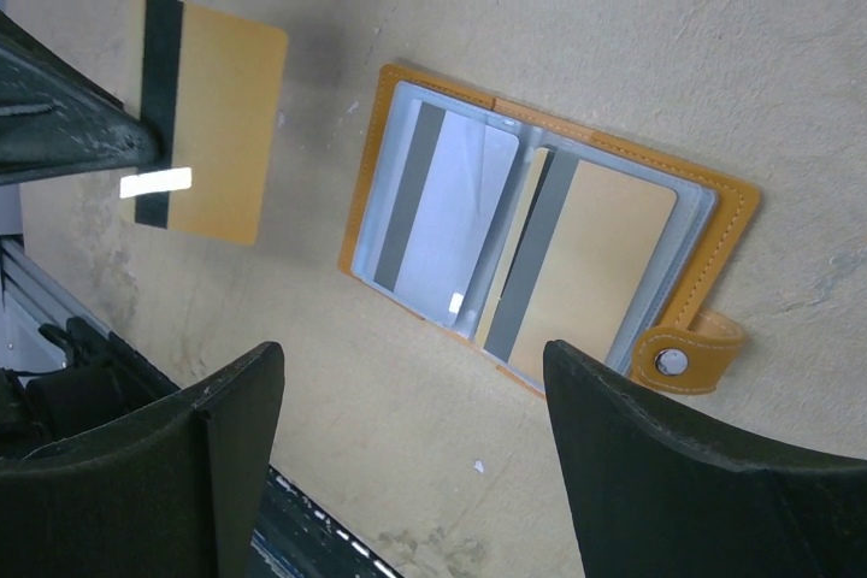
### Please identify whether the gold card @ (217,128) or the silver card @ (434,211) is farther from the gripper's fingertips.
The gold card.

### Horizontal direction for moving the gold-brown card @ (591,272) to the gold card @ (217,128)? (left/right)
Left.

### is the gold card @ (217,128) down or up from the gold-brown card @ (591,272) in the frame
Up.

